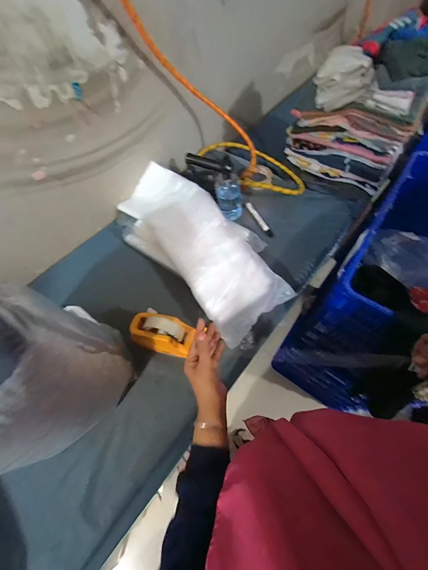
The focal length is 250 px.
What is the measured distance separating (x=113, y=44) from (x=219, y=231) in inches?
18.10

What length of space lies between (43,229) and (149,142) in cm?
40.6

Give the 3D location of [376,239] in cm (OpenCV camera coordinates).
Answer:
(65.5, -18.3, 99.0)

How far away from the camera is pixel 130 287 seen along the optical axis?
749 mm

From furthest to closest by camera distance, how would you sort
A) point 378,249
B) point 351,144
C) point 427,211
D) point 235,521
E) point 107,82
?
point 378,249 → point 427,211 → point 351,144 → point 107,82 → point 235,521

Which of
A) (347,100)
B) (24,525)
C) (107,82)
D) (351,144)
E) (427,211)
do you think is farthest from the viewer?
(427,211)

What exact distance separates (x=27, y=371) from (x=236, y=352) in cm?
41.8

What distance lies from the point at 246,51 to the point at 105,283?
1.16 metres

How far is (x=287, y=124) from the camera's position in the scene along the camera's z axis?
969 millimetres

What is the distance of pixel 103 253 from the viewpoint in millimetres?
764

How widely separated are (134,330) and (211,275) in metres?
0.23

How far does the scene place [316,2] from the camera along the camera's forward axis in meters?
1.18

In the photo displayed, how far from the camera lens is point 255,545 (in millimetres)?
181

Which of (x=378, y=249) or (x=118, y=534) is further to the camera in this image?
(x=378, y=249)

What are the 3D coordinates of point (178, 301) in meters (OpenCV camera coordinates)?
(-0.096, 0.044, 0.675)

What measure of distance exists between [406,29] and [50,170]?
0.90 metres

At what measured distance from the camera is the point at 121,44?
0.54 m

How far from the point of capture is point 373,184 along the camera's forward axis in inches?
32.47

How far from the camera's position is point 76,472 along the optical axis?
19.08 inches

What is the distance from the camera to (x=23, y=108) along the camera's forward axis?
47.7 centimetres

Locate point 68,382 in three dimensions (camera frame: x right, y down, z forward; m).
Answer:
(-0.198, 0.133, 0.336)

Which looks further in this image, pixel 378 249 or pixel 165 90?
pixel 378 249
